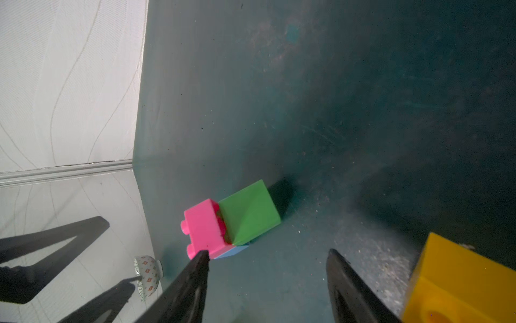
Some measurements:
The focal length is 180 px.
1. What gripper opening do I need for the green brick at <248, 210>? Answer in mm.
Approximately 38 millimeters.
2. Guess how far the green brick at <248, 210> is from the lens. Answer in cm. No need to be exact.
The depth is 14 centimeters.
